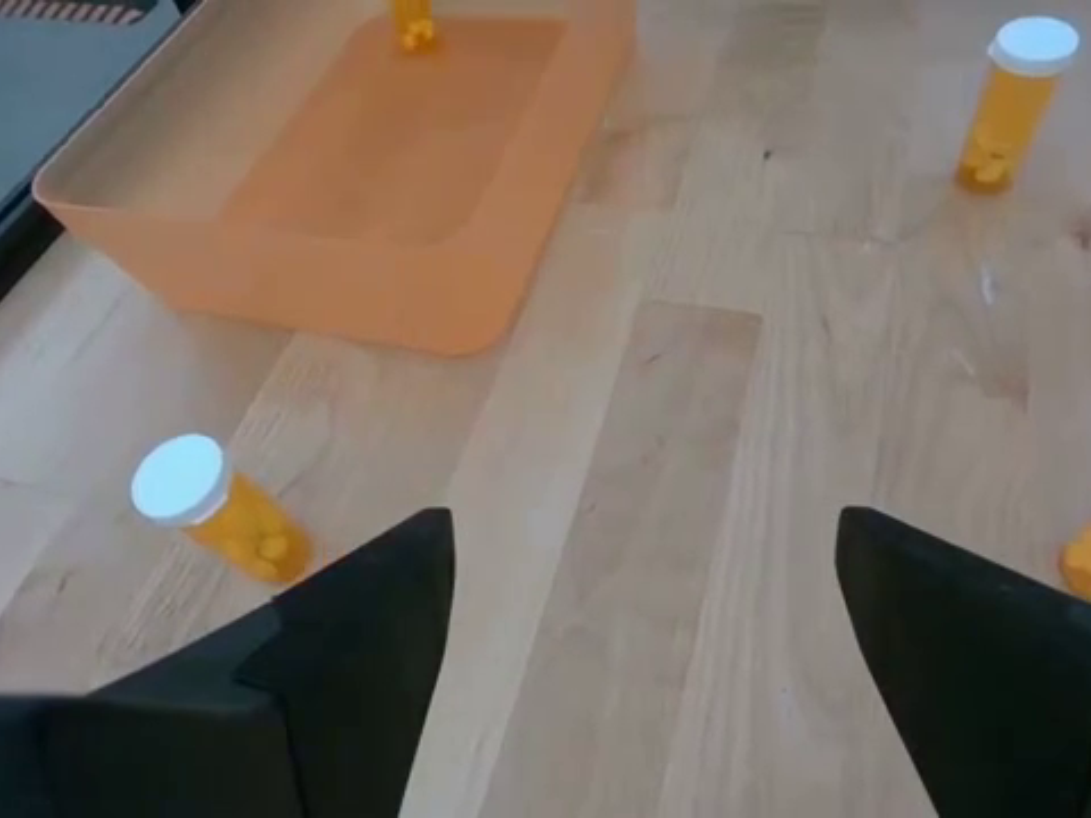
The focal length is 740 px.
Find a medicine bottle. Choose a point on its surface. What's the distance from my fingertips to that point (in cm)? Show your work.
Where the fingertips would meet: at (651, 545), depth ≈ 11.0 cm
Medicine bottle: at (1035, 46), depth ≈ 25.5 cm
Forward = object depth - fingertip depth = 25.5 - 11.0 = 14.5 cm
Right of the fingertips ≈ 14.8 cm
Down from the fingertips ≈ -14.8 cm
Straight-line distance = √(forward² + right² + down²) = √(14.5² + 14.8² + (-14.8)²) = 25.5 cm
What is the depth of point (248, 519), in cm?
21.9
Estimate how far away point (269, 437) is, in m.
0.280
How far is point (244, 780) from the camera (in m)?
0.054
